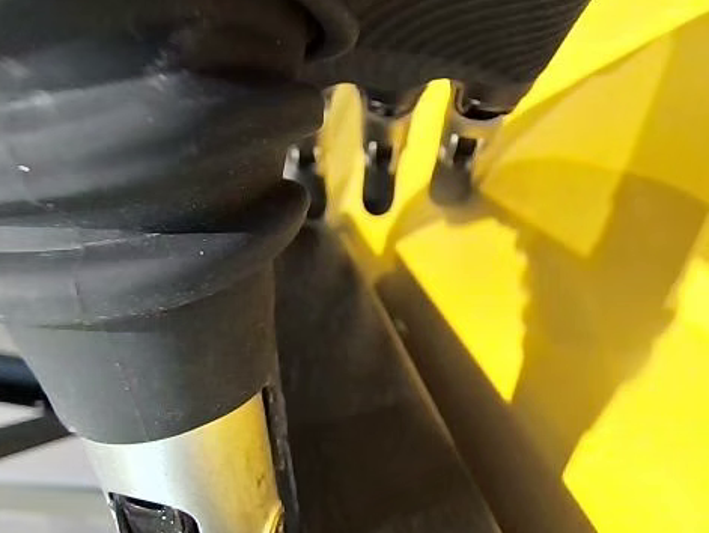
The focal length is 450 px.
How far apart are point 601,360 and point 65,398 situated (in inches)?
4.63

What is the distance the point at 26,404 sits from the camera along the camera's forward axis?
1.515 feet

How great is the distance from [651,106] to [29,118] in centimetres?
13.1

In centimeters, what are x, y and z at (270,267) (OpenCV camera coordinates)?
(-1.4, 0.0, 7.2)

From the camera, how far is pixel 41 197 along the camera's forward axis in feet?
0.150

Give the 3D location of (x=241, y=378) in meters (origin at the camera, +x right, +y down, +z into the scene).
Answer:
(-0.019, 0.018, 0.073)

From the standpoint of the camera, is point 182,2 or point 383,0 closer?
point 182,2

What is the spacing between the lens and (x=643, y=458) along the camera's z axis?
0.106 metres

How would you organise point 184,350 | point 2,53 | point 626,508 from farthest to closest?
point 626,508 > point 184,350 > point 2,53

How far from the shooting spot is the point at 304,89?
0.197ft

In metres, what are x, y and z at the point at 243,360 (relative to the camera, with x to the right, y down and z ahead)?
(-0.018, 0.015, 0.072)

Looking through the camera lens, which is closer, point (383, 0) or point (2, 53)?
point (2, 53)

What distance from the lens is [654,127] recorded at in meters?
0.117

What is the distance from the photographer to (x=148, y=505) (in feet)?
0.249

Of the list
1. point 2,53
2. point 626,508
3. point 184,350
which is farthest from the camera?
point 626,508

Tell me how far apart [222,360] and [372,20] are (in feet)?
0.192

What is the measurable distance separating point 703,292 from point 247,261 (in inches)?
3.84

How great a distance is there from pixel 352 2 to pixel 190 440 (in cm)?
7.1

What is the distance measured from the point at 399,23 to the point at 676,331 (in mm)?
87

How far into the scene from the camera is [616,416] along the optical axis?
11.3 cm

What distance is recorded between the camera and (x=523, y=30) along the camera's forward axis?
0.268ft

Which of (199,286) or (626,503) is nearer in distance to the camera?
(199,286)

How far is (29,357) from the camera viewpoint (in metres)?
0.064
